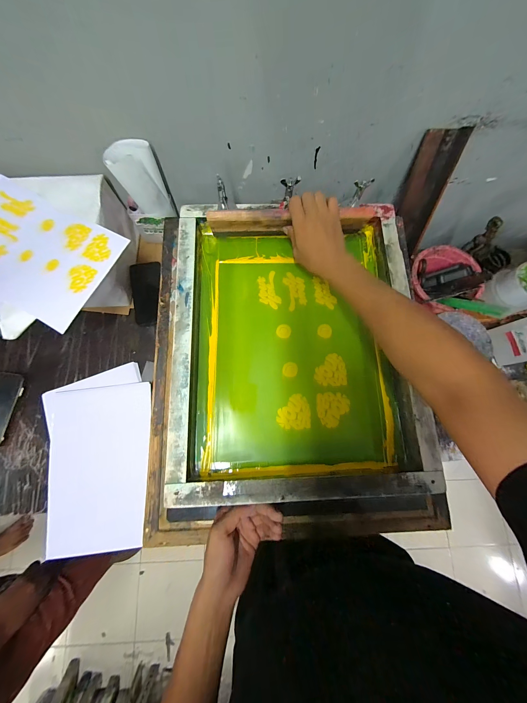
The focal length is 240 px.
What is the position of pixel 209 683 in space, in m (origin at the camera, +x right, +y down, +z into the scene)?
(-0.063, 0.388, 0.285)

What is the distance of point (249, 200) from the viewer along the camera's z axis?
0.61 m

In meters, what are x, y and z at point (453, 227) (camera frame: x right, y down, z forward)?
(0.547, -0.357, 0.701)

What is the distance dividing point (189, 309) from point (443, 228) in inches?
30.36

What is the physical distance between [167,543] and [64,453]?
13.55 inches

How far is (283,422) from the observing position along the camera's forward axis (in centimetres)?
40.9

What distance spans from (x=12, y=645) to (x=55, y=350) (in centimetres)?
59.6

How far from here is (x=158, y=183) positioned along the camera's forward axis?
20.47 inches

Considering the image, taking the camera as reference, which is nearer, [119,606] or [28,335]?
[28,335]

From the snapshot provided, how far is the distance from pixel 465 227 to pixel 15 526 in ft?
7.37

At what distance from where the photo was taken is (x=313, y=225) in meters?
0.38

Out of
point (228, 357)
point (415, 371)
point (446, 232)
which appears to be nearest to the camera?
point (415, 371)

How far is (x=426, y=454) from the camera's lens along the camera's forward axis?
14.49 inches

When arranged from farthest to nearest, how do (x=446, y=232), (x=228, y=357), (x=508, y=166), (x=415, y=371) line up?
(x=446, y=232) → (x=508, y=166) → (x=228, y=357) → (x=415, y=371)

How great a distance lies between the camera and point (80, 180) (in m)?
0.50

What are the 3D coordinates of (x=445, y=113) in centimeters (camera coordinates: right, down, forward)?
(32.5, -42.4, 43.4)

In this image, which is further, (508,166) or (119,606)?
(119,606)

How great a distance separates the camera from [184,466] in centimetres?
35.2

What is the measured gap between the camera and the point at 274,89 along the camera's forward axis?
16.63 inches

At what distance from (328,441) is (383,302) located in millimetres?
236

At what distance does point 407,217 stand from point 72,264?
71.8 centimetres

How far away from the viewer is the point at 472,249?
556 mm

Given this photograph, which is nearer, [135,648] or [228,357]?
[228,357]
